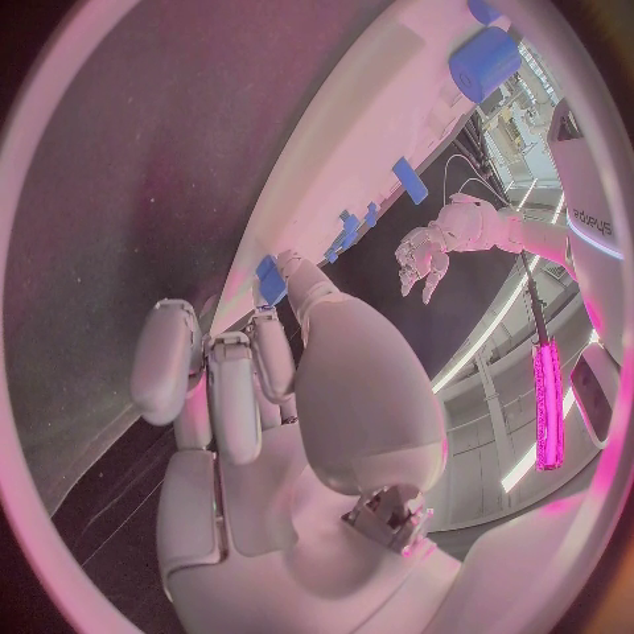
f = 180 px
| pixel column 268, row 230 z-depth | 8.5 cm |
| pixel column 291, row 202 → pixel column 262, row 167 length | 1.8 cm |
| depth of pixel column 465, row 374 | 223.7 cm |
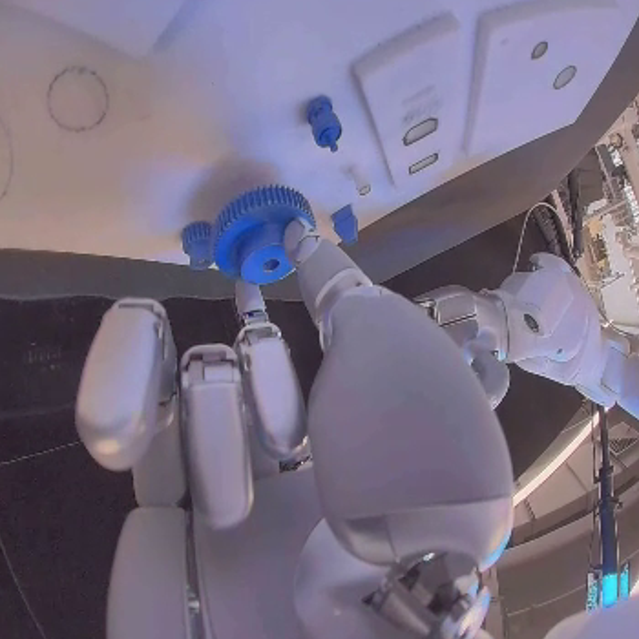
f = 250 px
| pixel column 172, row 201 z-depth | 11.6 cm |
| pixel column 336, row 62 → pixel column 360, row 161 length | 7.4 cm |
| depth of pixel column 207, row 159 | 10.3 cm |
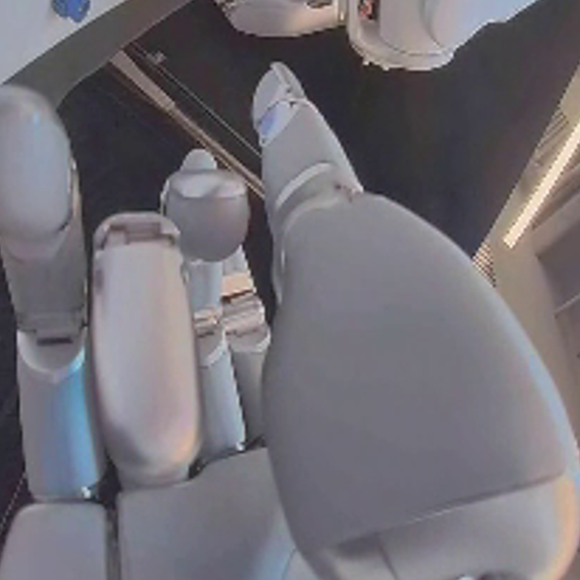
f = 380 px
| pixel column 556, row 83 z-depth | 105.0 cm |
| pixel column 80, row 18 → pixel column 556, row 83 length | 144.5 cm |
| depth of pixel column 471, row 128 | 111.5 cm |
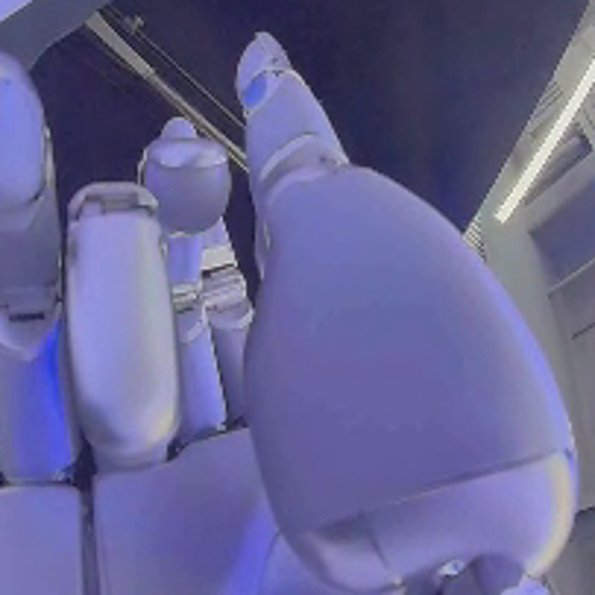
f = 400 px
| pixel column 587, row 42 z-depth | 271.2 cm |
| pixel column 92, row 42 → pixel column 444, row 65 length | 98.9 cm |
| depth of pixel column 183, row 63 | 89.5 cm |
